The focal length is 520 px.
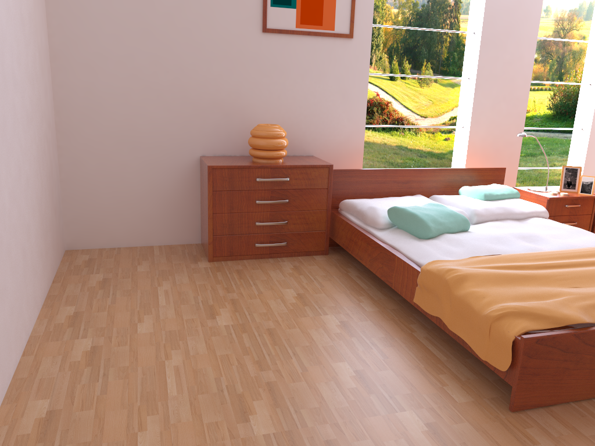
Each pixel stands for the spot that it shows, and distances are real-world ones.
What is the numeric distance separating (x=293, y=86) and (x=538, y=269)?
201 cm

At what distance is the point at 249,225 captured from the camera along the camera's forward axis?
3.30m

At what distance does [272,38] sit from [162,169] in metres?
1.15

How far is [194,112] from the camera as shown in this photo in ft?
11.2

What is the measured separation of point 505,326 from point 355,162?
7.06 ft

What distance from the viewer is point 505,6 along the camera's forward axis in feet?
12.7

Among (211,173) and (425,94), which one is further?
(425,94)

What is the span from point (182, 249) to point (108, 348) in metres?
1.37

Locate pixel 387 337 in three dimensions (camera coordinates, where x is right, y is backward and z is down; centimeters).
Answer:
(42, -238, 53)

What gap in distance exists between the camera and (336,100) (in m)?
3.67

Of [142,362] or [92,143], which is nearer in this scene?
[142,362]

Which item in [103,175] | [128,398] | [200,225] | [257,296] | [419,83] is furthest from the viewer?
[419,83]

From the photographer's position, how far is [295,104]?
3.59 metres

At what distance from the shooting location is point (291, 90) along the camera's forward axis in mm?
3564

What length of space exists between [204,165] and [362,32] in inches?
57.5

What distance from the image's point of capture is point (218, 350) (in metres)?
2.21

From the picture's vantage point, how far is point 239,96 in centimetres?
347

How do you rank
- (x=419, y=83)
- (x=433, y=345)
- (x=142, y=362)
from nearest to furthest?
(x=142, y=362) → (x=433, y=345) → (x=419, y=83)

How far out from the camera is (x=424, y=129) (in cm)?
616

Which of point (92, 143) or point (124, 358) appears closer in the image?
point (124, 358)

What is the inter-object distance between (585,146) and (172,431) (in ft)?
13.8

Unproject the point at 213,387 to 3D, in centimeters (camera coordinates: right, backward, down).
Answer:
(-32, -194, 62)

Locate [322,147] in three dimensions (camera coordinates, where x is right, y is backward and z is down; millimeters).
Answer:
(179, -3733, -545)
